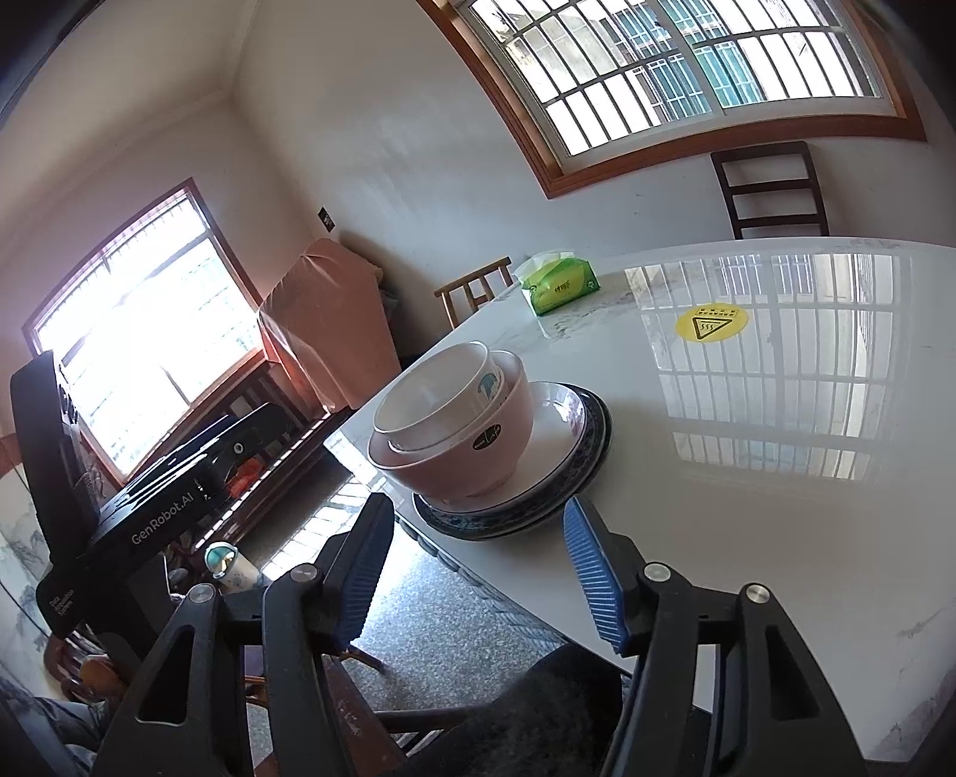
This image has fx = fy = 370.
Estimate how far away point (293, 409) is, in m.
2.656
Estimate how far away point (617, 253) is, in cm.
128.2
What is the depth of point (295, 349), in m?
2.210
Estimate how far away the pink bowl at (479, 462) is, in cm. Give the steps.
Physical span ≈ 11.9 cm
Edge pixels: (399, 481), (531, 395)
Apparent span = sqrt((531 - 399)^2 + (481 - 395)^2) = 158 px
Distance from the camera = focal length * physical span / apparent span = 370 * 11.9 / 158 = 27.9 cm
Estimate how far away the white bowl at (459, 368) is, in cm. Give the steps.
Physical span ≈ 10.7 cm
Edge pixels: (380, 433), (493, 363)
Apparent span = sqrt((493 - 380)^2 + (433 - 363)^2) = 133 px
Distance from the camera = focal length * physical span / apparent span = 370 * 10.7 / 133 = 29.8 cm
